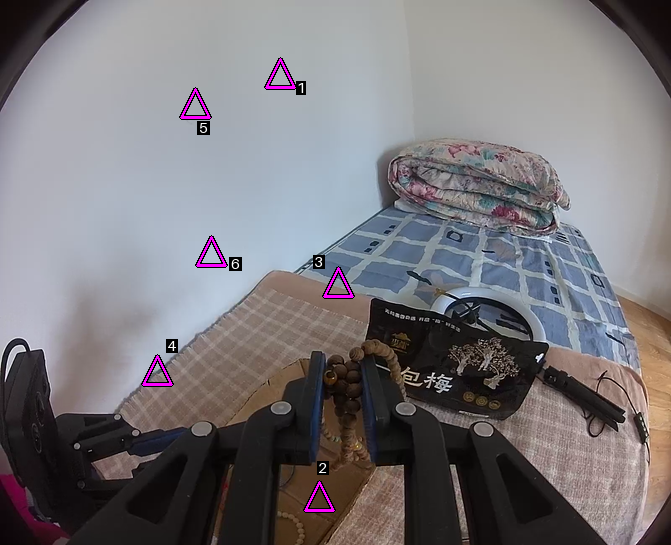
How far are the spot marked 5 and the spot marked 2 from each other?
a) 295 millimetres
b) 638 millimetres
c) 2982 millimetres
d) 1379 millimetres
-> b)
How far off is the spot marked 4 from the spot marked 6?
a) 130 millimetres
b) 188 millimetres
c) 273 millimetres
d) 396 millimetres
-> c)
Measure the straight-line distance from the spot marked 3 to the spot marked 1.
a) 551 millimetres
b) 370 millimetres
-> a)
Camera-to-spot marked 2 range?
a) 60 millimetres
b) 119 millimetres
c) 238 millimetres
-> c)
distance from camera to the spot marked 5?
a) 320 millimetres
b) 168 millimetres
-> a)
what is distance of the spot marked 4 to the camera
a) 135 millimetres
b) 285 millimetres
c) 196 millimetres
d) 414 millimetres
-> d)
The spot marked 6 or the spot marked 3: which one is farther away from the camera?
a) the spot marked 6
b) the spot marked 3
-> b)
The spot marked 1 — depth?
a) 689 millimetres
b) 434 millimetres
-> b)
